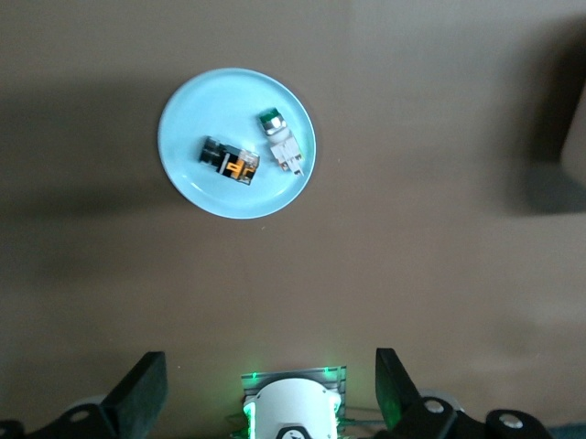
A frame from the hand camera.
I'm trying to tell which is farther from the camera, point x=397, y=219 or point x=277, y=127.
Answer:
Point x=397, y=219.
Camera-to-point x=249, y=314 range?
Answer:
57.5 centimeters.
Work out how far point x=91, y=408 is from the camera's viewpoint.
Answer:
10.7 centimeters.
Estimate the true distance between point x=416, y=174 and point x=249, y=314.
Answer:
33.4 centimeters.
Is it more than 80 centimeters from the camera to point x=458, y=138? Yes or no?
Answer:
No.
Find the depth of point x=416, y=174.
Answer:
47.0 centimeters.
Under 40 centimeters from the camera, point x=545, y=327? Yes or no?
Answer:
No.
